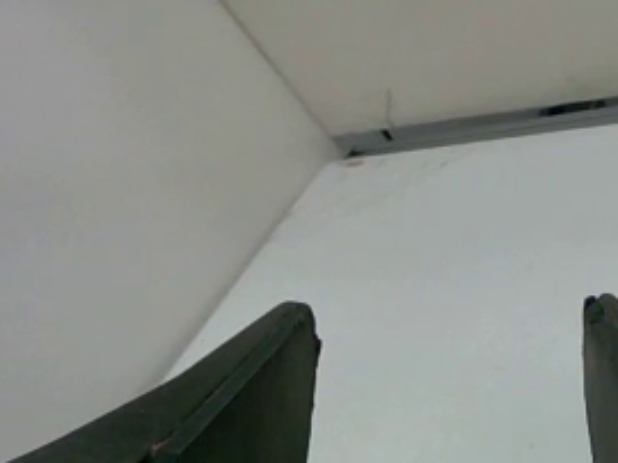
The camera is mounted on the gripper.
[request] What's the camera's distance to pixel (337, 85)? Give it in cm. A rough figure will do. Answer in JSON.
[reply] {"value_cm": 101}
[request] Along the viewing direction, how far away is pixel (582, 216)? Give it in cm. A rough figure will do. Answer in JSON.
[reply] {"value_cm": 71}
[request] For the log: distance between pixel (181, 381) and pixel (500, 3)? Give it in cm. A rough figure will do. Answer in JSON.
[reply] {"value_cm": 75}
